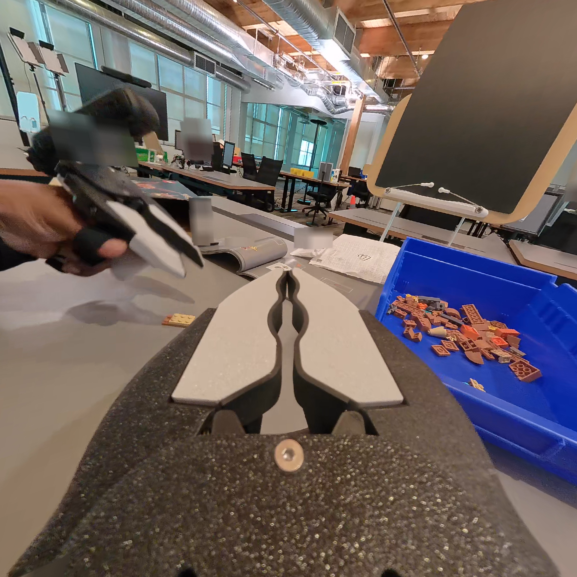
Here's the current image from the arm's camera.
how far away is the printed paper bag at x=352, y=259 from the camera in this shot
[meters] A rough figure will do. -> Around 0.53 meters.
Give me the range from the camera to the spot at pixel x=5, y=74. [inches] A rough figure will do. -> Around 85 inches.
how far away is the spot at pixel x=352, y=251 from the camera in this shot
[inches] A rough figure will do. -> Around 22 inches.
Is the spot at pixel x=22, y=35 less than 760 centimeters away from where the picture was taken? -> Yes.
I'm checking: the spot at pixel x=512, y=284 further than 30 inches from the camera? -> No.
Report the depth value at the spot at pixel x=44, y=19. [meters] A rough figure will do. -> Around 4.31 meters.
